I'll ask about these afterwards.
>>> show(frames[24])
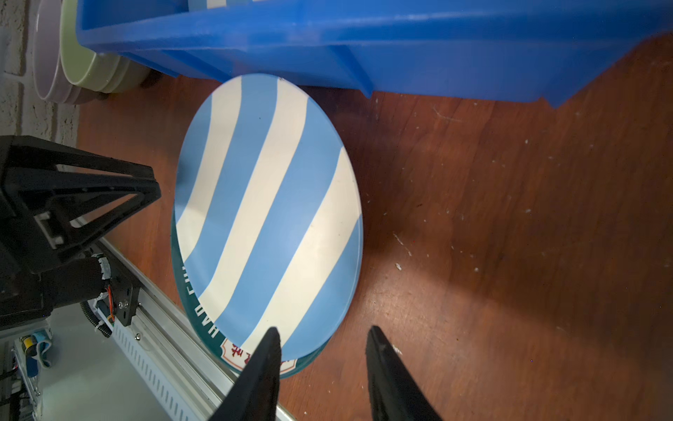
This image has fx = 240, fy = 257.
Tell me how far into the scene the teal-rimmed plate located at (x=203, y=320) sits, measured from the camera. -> Roughly 22.8 cm
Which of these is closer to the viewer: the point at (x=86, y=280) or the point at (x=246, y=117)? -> The point at (x=246, y=117)
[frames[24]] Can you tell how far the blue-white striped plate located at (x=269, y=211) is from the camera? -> Roughly 18.0 cm
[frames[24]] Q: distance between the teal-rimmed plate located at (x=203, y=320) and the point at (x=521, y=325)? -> Roughly 25.0 cm
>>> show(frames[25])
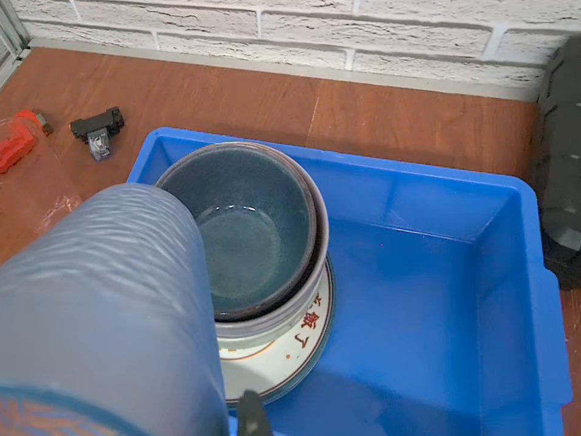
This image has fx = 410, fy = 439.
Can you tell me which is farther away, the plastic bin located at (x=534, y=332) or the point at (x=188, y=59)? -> The point at (x=188, y=59)
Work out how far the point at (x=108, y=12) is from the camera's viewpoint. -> Roughly 60.2 cm
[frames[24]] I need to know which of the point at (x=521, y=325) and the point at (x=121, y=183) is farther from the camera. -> The point at (x=121, y=183)
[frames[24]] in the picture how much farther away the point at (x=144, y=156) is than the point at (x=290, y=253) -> Roughly 17.8 cm
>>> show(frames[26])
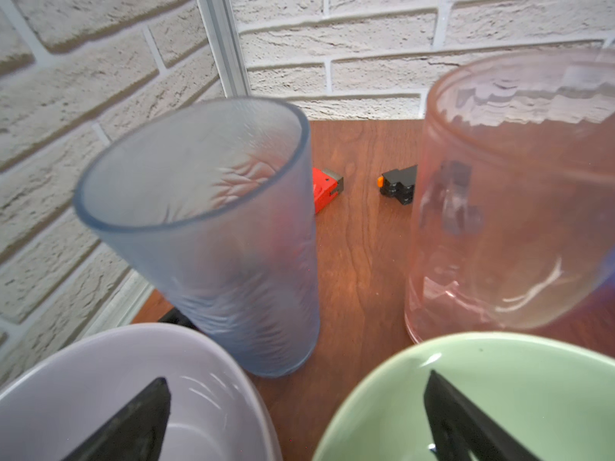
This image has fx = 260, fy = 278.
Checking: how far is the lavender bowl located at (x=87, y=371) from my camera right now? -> Roughly 12.3 cm
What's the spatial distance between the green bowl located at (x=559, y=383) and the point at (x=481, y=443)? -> Roughly 7.6 cm
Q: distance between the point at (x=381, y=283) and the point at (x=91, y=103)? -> Roughly 29.4 cm
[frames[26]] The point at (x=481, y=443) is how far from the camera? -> Roughly 6.5 cm
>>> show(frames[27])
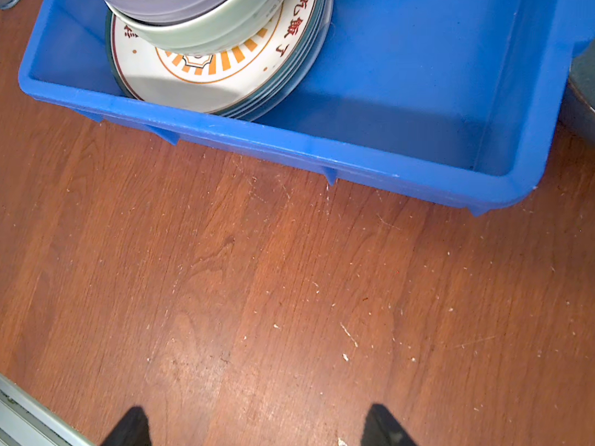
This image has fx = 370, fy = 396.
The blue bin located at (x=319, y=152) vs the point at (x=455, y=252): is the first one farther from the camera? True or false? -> False
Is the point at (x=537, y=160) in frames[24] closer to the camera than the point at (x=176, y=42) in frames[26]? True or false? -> True
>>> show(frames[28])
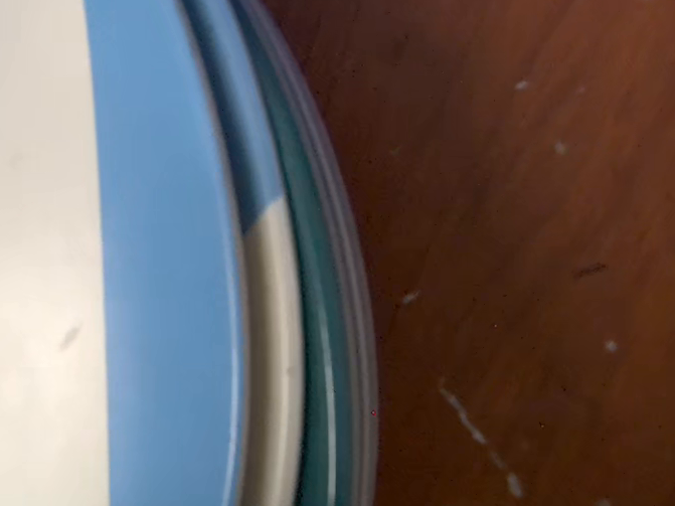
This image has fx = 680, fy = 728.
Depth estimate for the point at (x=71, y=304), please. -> Roughly 9.4 cm
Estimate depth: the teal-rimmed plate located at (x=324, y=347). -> Roughly 8.9 cm
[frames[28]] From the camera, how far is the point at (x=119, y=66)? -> Roughly 8.9 cm
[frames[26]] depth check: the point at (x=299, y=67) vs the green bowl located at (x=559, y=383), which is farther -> The point at (x=299, y=67)
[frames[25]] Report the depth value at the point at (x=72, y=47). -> Roughly 65.3 cm
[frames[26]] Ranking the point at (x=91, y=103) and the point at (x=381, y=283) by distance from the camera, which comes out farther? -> The point at (x=91, y=103)
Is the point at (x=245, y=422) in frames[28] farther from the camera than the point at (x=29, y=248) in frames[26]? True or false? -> False
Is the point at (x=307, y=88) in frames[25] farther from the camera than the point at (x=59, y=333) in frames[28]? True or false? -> True
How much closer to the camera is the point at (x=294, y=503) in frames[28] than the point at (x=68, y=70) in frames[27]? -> 21.4 cm
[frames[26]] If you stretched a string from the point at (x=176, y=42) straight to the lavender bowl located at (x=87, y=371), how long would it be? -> Roughly 34.8 cm
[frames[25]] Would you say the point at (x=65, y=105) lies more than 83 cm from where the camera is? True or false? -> False
